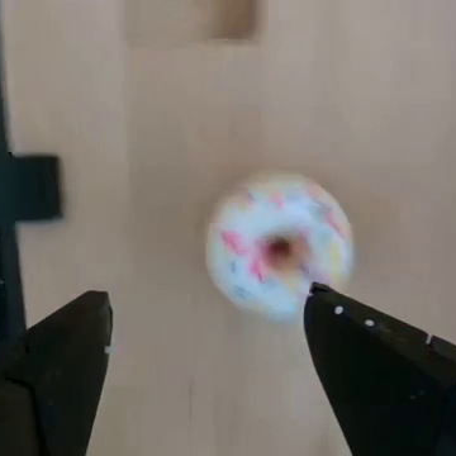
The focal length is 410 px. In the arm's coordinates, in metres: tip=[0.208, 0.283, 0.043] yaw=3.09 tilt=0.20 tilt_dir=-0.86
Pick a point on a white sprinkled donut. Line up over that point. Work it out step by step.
White sprinkled donut: pixel (279, 245)
Where the gripper would land: (213, 266)
Gap right in the image: about 0.021 m
Gap up in the image: about 0.008 m
Image right, in the arm's axes = (cos(yaw), sin(yaw)) = (cos(3.09), sin(3.09)) = (-0.999, 0.052)
Image up, in the arm's axes = (-sin(yaw), cos(yaw)) = (-0.052, -0.999)
Move = gap right * image right + gap up * image up = 0.021 * (-0.999, 0.052) + 0.008 * (-0.052, -0.999) = (-0.021, -0.007) m
Goal = tip + move = (0.208, 0.283) + (-0.021, -0.007) = (0.187, 0.276) m
Distance to move = sqrt((-0.021)^2 + (-0.007)^2) = 0.022 m
Lined up already (within 0.02 m)? 0.022 >= 0.02, so no
